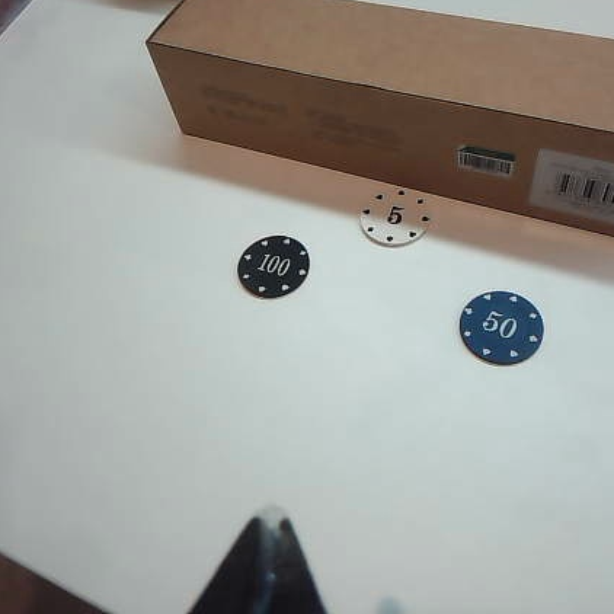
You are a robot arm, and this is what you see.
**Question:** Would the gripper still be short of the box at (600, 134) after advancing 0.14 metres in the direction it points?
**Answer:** Yes

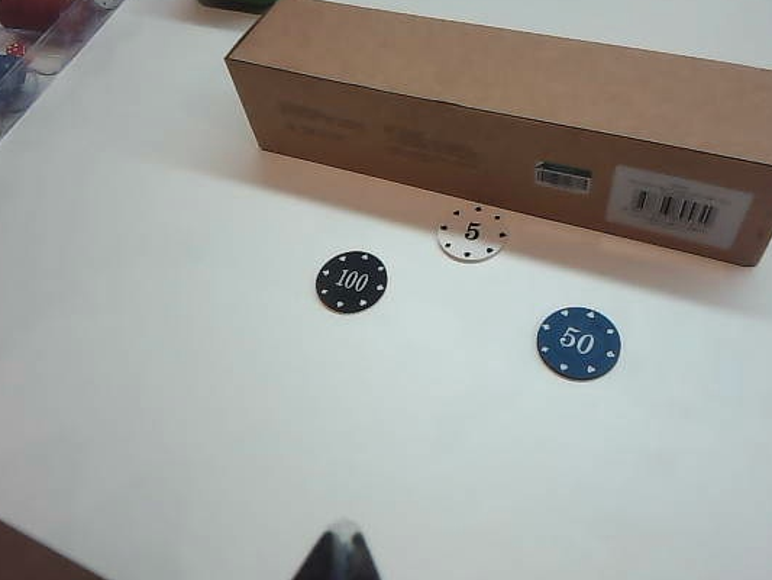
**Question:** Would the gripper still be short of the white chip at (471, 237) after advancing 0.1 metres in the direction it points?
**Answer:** Yes

